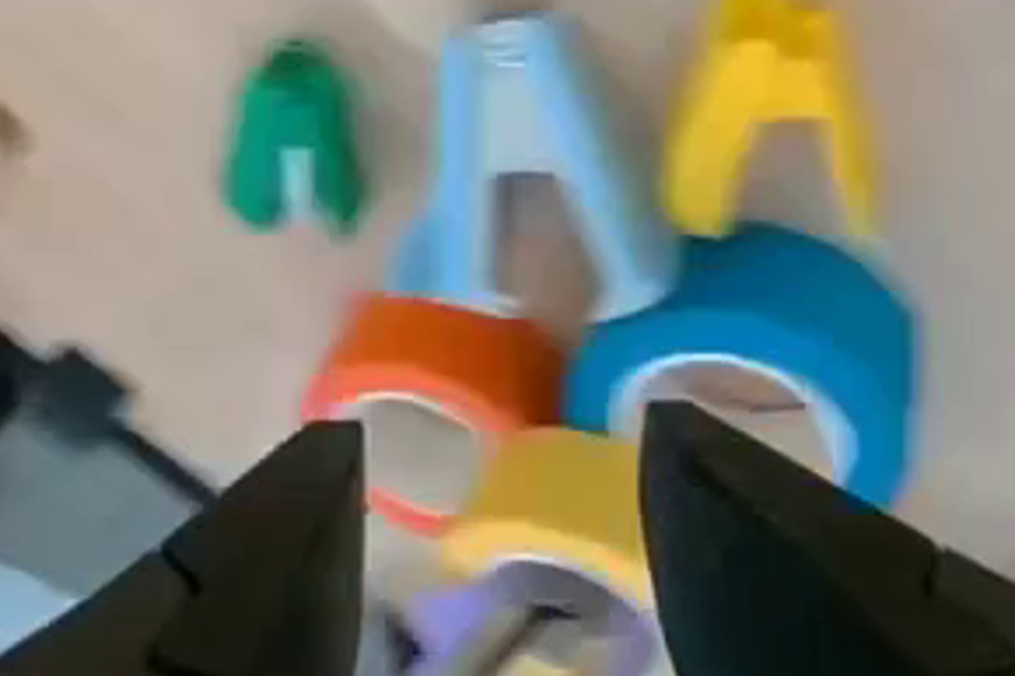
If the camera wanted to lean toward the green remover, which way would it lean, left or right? left
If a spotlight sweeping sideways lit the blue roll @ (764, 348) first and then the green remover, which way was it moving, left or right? left
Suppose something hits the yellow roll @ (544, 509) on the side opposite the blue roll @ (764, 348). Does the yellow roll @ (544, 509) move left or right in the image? right
